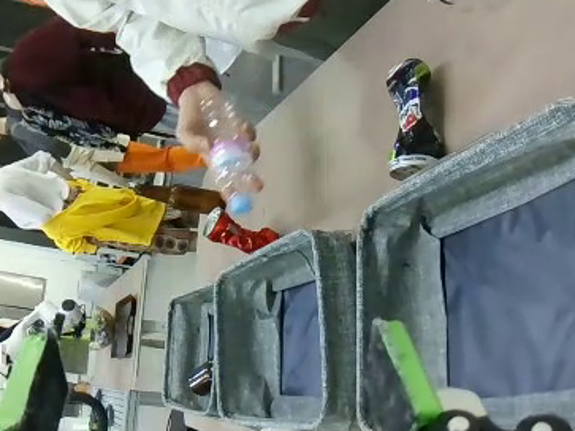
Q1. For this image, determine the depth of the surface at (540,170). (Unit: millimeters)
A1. 445 mm

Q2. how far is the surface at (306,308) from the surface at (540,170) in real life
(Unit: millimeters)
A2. 427 mm

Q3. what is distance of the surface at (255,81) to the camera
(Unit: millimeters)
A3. 2843 mm

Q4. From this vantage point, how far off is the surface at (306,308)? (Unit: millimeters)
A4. 794 mm

